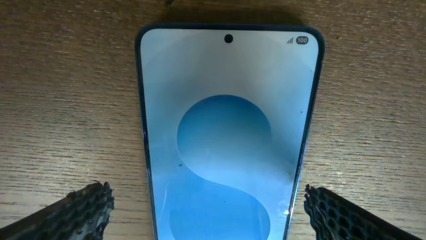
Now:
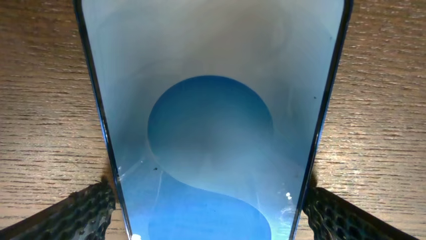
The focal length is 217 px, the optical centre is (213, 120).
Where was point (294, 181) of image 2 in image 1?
[288, 177]
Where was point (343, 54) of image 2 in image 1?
[322, 81]
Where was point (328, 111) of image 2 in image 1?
[313, 123]
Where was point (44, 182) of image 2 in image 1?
[88, 176]
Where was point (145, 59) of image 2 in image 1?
[179, 82]
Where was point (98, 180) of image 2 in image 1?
[131, 175]
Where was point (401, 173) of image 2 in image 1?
[375, 174]
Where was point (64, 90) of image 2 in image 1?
[115, 103]
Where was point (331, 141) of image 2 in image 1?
[317, 147]
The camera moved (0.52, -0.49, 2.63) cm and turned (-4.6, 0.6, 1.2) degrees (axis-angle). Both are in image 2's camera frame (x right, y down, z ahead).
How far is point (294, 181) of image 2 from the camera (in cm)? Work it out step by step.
Match in image 1: (288, 177)
Lens distortion: small
With the camera's turn undone = (288, 177) rotated by (4.6, -0.6, -1.2) degrees = (285, 157)
Shift in y = 157 − 181 = -24 px
Pixels from centre = 157 − 120 = 37 px
Depth = (focal length × move down − pixels from centre × move ahead) ÷ shift = (217 × (-0.49) − 37 × 2.63) ÷ (-24) = (-106.33 − 97.31) ÷ (-24) = -203.64 ÷ (-24) = 8.5 cm
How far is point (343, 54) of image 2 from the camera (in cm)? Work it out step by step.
Match in image 1: (322, 81)
Lens distortion: small
With the camera's turn undone = (322, 81) rotated by (4.6, -0.6, -1.2) degrees = (320, 61)
Shift in x = 320 − 343 = -23 px
Pixels from centre = 320 − 213 = 107 px
Depth = (focal length × move right − pixels from centre × move ahead) ÷ shift = (217 × 0.52 − 107 × 2.63) ÷ (-23) = (112.84 − 281.41) ÷ (-23) = -168.57 ÷ (-23) = 7.3 cm
